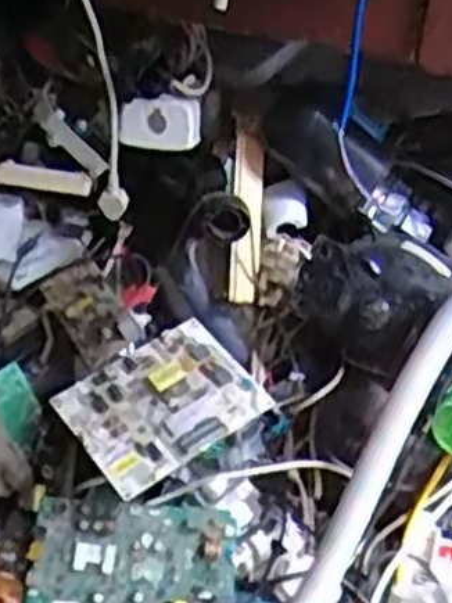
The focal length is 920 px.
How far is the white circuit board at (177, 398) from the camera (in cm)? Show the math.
Opposite edges: (86, 452), (234, 357)
Real span ≈ 19.1 cm
Apparent span = sqrt((234 - 86)^2 + (452 - 357)^2) = 176 px
Depth = focal length * real span / apparent span = 920 * 19.1 / 176 = 99.8 cm
